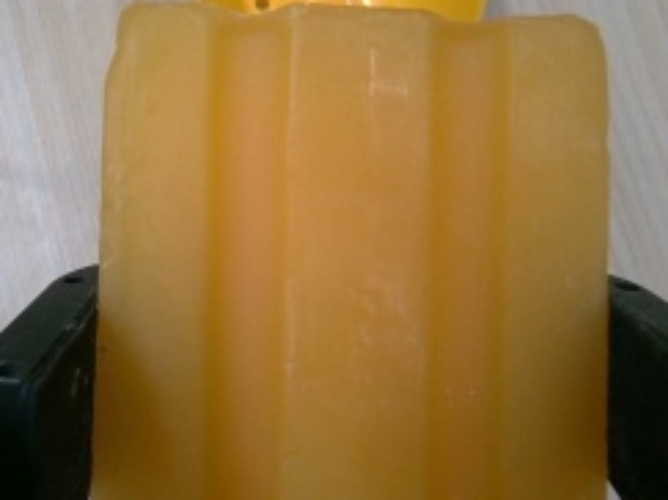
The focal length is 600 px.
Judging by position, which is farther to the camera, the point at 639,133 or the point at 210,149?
the point at 639,133

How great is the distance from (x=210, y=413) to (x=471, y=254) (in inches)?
1.58

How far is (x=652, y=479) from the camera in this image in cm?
7.7

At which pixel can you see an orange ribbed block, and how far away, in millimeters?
(355, 295), 77 millimeters

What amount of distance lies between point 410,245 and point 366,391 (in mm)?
20

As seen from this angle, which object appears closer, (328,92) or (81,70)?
(328,92)

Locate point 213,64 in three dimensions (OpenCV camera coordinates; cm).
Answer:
(-1.6, -2.5, 7.9)

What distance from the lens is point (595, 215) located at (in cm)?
8.3

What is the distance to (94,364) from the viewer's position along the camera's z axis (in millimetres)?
78

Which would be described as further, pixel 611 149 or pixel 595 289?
pixel 611 149

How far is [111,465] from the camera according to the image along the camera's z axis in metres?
0.08

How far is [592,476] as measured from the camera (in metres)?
0.08

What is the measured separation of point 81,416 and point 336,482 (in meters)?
0.03

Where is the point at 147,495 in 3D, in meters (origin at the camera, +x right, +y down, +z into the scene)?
(-0.024, 0.032, 0.076)

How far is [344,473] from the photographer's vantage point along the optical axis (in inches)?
2.99

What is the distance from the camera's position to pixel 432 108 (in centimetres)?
8.1

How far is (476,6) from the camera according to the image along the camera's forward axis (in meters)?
0.19

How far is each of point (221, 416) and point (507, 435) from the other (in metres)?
0.04
